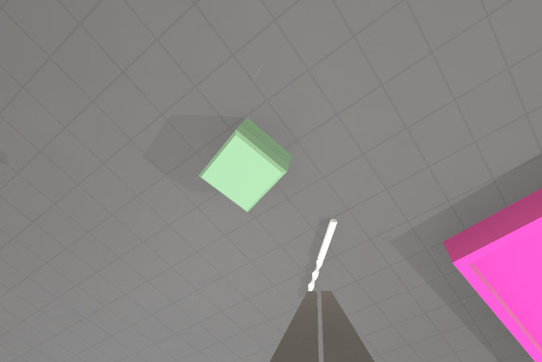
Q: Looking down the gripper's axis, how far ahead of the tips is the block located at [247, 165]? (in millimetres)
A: 68mm
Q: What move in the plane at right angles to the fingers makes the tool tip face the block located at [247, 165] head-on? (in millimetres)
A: left 31mm, up 18mm
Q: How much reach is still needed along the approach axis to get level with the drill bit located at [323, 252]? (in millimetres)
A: 92mm
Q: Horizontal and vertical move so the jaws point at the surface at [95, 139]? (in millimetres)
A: left 115mm, up 25mm
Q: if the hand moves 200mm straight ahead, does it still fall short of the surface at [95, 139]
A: no
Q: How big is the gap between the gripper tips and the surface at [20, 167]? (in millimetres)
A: 193mm
